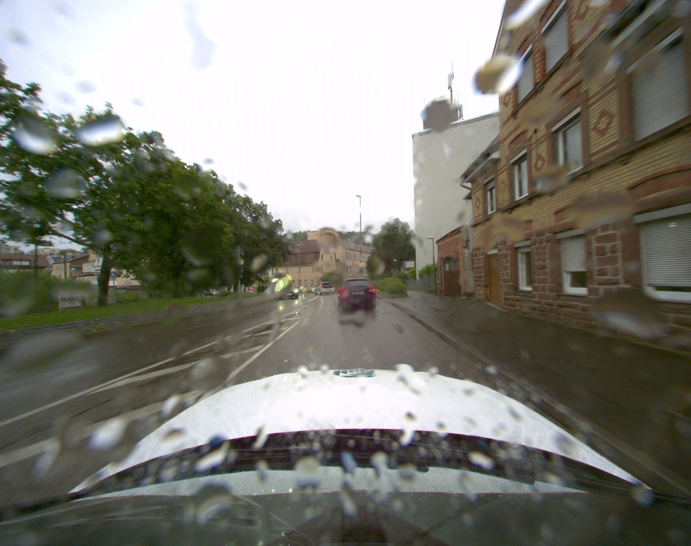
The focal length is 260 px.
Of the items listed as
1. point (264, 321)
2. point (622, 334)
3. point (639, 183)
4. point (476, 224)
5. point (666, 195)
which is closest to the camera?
point (666, 195)

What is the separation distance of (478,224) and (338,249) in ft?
192

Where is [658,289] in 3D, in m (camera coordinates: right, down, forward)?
(5.60, 0.32, 4.70)

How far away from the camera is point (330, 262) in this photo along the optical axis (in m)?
61.5

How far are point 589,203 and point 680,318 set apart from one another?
284 cm

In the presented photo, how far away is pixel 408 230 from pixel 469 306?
5643cm

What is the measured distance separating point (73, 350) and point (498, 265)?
12.4 metres

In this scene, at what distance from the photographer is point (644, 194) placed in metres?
4.75

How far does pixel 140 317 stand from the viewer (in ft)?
29.6

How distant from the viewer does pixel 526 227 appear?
26.5 feet

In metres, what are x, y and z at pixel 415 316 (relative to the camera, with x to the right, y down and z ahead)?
(2.18, 1.49, 8.67)

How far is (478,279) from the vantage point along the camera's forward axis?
1136cm

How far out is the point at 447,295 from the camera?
51.9 feet

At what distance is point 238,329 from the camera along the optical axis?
7.54m

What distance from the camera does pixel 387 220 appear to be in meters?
65.9

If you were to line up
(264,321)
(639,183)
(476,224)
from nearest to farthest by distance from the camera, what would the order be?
(639,183) < (264,321) < (476,224)

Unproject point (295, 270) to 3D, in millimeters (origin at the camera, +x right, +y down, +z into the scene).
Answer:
(-12588, -216, 59721)

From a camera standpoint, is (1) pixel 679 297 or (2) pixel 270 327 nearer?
(1) pixel 679 297

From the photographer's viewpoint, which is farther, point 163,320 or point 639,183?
point 163,320

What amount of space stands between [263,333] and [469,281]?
412 inches

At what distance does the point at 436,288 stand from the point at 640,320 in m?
13.6

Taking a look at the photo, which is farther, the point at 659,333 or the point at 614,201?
the point at 614,201

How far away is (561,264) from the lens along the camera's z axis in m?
6.84
